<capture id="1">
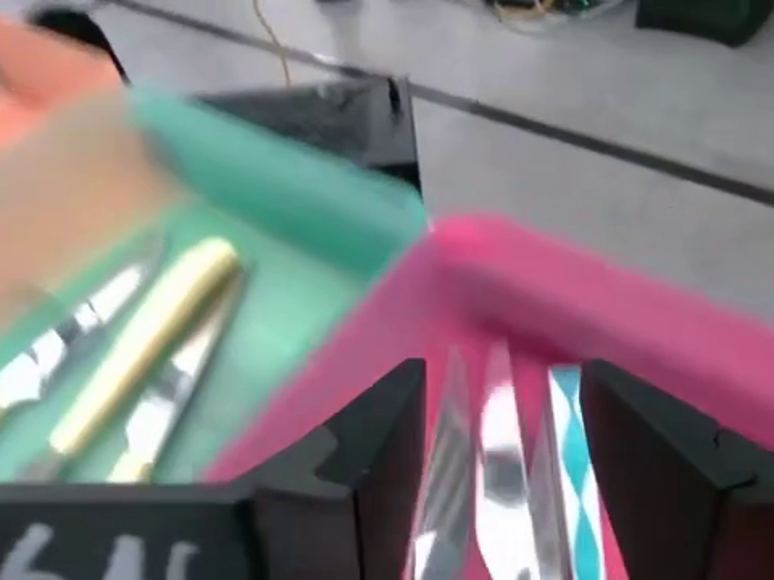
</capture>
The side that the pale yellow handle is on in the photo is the left.
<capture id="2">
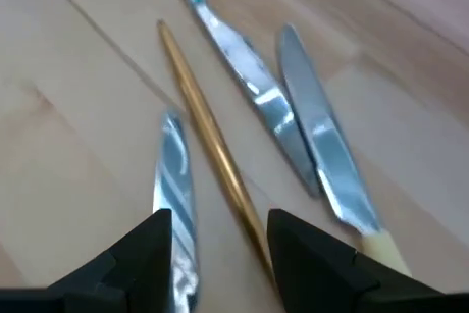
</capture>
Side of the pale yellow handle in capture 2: right.
